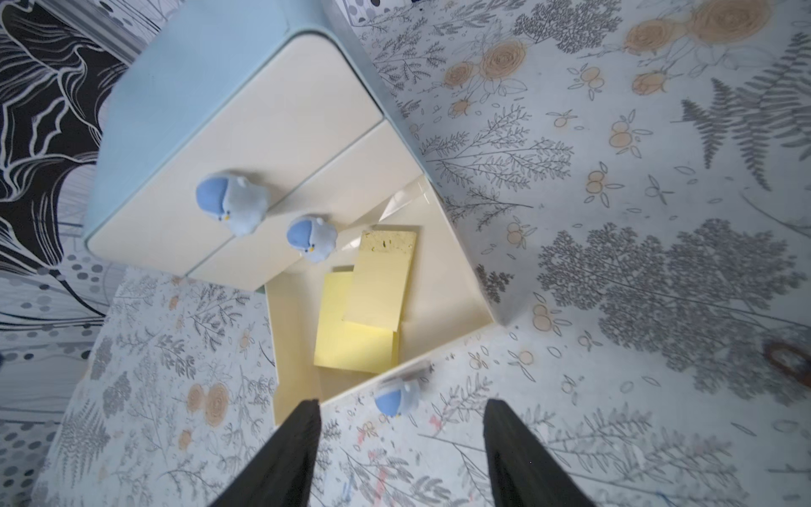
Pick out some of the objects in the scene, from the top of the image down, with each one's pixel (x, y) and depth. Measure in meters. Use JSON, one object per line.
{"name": "small drawer cabinet", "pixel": [282, 95], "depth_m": 0.123}
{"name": "yellow sticky note pad", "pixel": [383, 264], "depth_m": 0.241}
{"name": "yellow sticky note pad", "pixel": [340, 344], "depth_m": 0.241}

